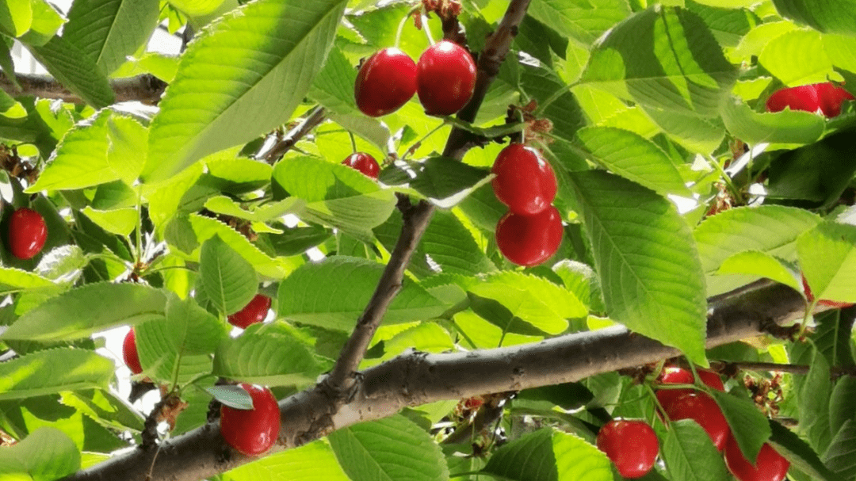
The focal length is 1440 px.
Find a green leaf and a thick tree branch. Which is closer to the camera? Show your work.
Green leaf: at (644, 261), depth ≈ 46.2 cm
Thick tree branch: at (445, 382), depth ≈ 50.9 cm
Depths: 46.2 < 50.9
Closer: green leaf
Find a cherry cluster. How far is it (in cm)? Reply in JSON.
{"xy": [678, 406], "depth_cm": 58.9}
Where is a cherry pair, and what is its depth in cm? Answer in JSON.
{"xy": [420, 78], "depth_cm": 45.3}
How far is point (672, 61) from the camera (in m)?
0.442
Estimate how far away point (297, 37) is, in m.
0.394
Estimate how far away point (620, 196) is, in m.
0.464
